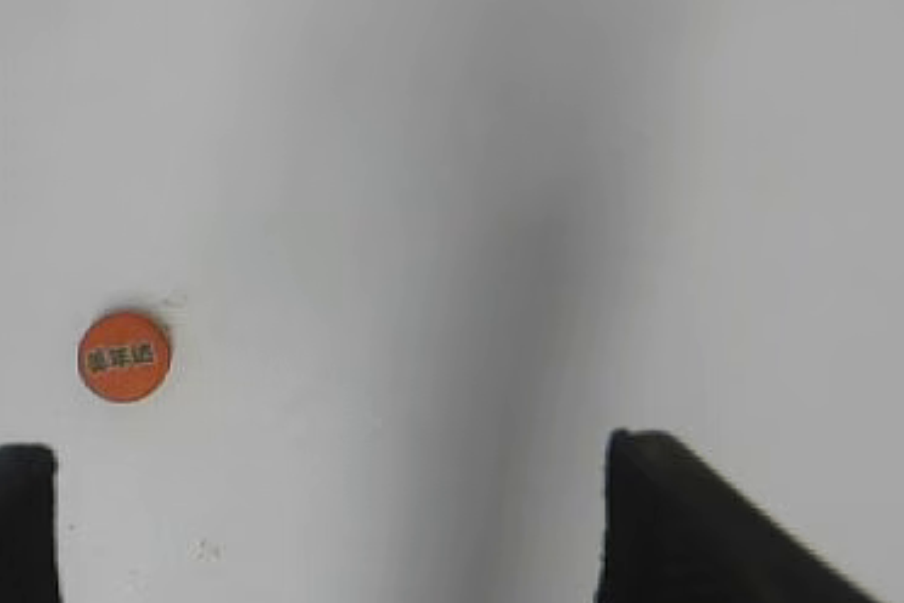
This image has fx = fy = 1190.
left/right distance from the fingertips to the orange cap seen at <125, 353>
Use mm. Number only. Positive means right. -64
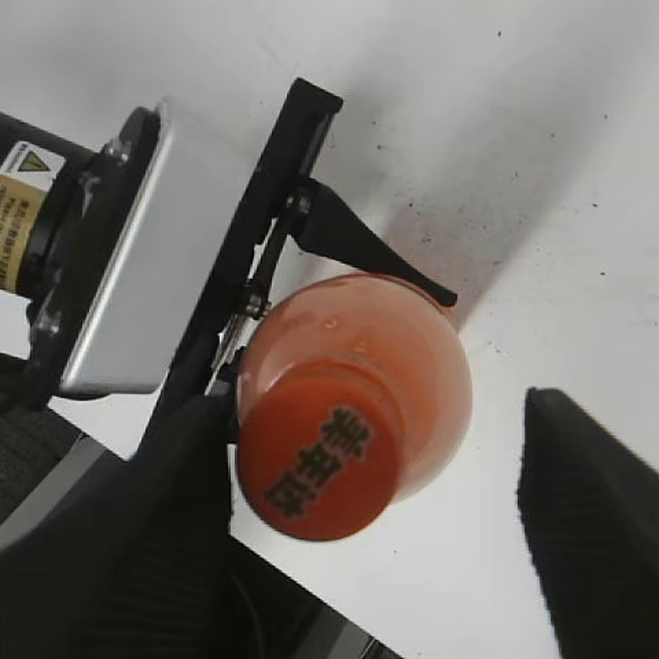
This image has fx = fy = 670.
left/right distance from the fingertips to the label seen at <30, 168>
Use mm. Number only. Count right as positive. -103
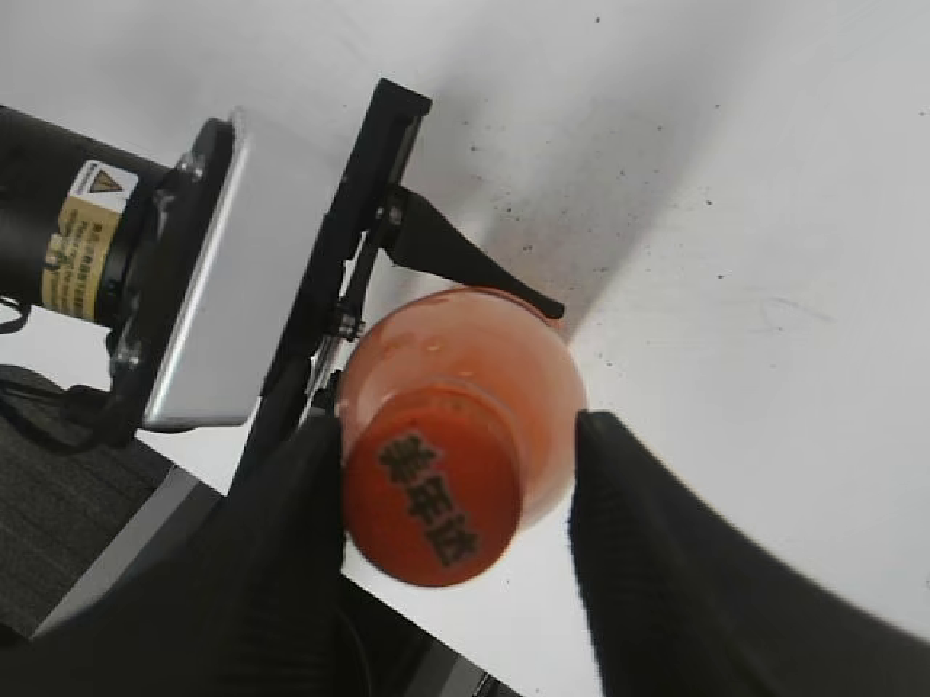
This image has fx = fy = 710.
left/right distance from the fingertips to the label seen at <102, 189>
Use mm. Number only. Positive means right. -100
